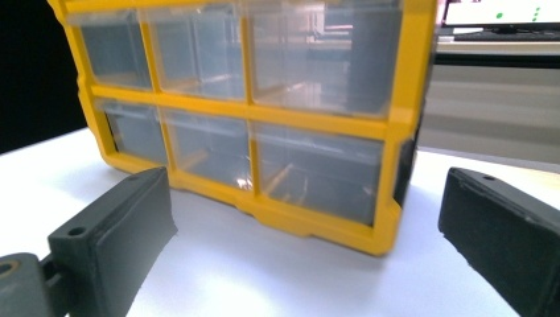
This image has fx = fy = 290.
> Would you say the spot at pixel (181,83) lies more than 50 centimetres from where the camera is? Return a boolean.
False
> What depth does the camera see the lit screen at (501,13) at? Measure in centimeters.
132.5
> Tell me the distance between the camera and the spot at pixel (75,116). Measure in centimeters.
124.5
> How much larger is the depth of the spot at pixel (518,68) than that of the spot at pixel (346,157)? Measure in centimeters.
86.3
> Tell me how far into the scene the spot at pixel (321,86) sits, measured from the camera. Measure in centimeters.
22.0
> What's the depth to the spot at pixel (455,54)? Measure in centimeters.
113.7
